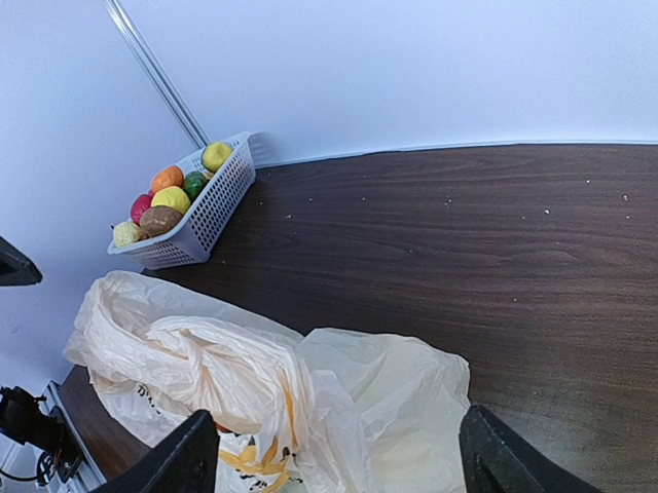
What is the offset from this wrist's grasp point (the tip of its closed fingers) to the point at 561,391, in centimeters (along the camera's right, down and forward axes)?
(19.2, 7.1, 14.2)

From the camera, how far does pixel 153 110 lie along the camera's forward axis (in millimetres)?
777

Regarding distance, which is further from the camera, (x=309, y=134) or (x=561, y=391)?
(x=309, y=134)

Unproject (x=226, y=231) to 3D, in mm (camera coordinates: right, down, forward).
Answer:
(-212, -25, 667)

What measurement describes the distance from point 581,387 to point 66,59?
3.419ft

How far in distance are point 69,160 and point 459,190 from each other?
2.573 ft

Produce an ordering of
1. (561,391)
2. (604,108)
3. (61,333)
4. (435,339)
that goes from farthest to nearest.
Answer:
(61,333)
(604,108)
(435,339)
(561,391)

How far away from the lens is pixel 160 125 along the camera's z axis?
80.2cm

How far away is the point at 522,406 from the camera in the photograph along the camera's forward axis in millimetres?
243

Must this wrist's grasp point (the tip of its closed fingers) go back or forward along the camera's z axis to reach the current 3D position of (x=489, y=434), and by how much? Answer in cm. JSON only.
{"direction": "back", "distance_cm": 1.9}

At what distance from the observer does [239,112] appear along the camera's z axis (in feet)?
2.484

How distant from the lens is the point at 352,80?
57.6 centimetres

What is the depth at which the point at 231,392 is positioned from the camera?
0.469 feet

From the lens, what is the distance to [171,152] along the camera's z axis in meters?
0.835

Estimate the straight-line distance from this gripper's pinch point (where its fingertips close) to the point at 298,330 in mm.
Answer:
328

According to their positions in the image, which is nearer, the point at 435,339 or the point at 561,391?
the point at 561,391

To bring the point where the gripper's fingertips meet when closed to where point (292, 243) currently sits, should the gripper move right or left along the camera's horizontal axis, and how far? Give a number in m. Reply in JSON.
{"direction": "left", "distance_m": 0.067}

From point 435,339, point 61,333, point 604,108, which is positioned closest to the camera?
point 435,339

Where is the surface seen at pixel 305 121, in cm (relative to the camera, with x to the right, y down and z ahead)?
(-5.8, -25.4, 69.3)

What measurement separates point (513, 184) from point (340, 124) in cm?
36.2

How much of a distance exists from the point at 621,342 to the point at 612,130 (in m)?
0.358

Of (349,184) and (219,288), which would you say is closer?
(219,288)

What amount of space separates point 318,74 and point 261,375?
586 millimetres

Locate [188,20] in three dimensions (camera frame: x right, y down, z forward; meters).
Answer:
(-0.317, -0.490, 0.606)

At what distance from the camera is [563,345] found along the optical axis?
0.261 metres

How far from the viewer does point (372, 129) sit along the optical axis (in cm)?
63.5

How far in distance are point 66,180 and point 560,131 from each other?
96.3 centimetres
